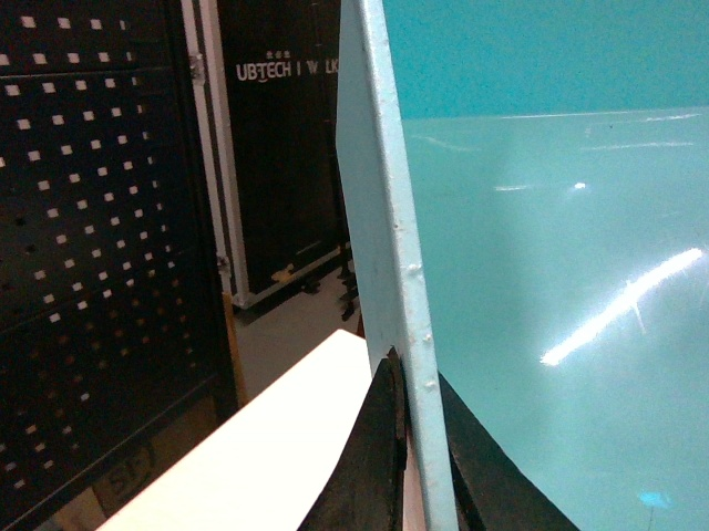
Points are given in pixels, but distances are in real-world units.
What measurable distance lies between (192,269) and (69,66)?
1.102 feet

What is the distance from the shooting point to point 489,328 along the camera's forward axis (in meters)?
0.18

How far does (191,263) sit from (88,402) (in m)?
0.26

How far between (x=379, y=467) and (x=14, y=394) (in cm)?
70.7

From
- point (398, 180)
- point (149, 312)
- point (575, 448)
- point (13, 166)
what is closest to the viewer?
point (398, 180)

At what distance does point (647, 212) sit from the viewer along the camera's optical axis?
19.9cm

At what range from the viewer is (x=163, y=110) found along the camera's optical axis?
0.65 m

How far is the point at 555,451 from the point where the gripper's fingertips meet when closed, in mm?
103

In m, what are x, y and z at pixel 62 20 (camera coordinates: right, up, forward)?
(-0.348, 0.296, 0.514)

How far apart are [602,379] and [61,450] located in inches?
28.72

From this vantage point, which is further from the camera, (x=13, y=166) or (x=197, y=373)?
(x=197, y=373)

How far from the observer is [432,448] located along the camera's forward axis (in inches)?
2.83

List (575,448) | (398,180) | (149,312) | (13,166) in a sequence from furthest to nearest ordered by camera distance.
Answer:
(149,312)
(13,166)
(575,448)
(398,180)

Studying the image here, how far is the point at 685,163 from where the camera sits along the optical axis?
0.21m

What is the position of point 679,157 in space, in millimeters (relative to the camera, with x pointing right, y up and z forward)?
(146, 55, 207)

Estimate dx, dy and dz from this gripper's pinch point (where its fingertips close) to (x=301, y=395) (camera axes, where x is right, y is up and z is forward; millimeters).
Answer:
(-115, -180, 657)

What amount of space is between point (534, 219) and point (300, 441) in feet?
1.67

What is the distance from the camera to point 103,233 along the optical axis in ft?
2.07

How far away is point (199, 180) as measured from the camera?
720mm

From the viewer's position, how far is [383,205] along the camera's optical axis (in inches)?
2.80

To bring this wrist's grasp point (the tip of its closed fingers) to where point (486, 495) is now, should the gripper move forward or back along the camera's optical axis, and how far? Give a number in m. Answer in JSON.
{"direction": "back", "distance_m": 0.036}

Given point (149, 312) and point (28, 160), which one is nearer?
point (28, 160)

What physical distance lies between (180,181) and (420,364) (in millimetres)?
713

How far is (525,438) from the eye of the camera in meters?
0.17

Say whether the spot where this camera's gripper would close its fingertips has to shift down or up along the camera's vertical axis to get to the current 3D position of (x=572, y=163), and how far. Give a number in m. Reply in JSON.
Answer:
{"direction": "up", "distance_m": 0.073}

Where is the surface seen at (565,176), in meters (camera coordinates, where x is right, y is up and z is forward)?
(0.088, 0.044, 0.196)
